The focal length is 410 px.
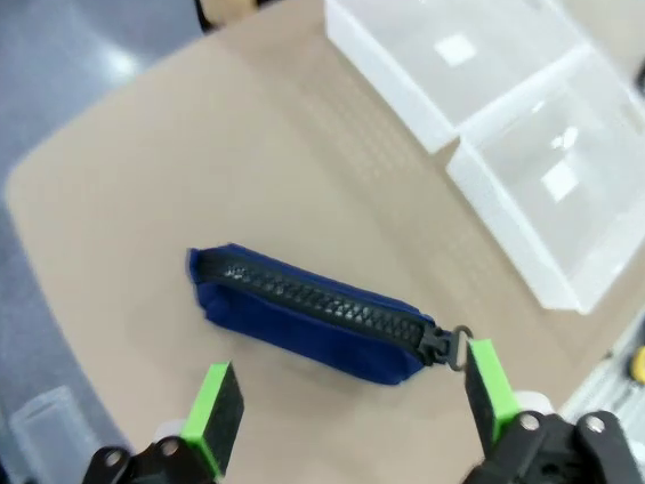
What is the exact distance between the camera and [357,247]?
1.346 ft

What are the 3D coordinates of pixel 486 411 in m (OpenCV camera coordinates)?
(0.046, 0.047, 0.102)

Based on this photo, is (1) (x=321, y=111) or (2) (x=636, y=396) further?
(2) (x=636, y=396)

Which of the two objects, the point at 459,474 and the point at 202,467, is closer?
the point at 202,467

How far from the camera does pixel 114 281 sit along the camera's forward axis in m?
0.379

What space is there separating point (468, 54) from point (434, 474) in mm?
497

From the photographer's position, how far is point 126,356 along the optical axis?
0.364 metres

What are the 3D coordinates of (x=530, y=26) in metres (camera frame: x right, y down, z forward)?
(0.293, -0.304, 0.479)

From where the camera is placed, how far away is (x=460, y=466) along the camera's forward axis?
37.0 cm

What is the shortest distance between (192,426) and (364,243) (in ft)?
1.047

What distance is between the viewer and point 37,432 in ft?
3.539

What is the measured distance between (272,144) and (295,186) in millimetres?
53

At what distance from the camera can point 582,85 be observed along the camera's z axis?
18.41 inches

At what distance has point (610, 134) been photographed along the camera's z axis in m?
0.472

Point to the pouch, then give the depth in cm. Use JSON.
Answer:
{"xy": [307, 314], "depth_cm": 29.9}

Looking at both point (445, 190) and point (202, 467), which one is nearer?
point (202, 467)

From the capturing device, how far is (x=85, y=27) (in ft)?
4.810

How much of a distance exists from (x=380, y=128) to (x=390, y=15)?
0.174 metres
